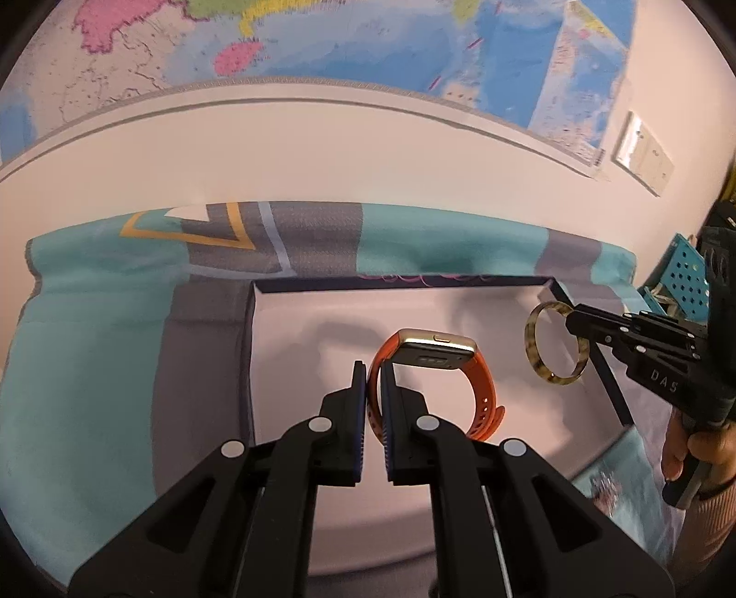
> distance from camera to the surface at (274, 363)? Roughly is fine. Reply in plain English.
In camera coordinates, the surface at (274, 363) has a depth of 18 centimetres.
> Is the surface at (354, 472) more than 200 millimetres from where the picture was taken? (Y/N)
N.
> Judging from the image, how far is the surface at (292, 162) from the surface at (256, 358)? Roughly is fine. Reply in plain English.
The estimated distance from the surface at (256, 358) to the surface at (292, 162) is 16 centimetres.
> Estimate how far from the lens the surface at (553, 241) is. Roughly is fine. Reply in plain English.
In this image, the depth of the surface at (553, 241) is roughly 33 centimetres.
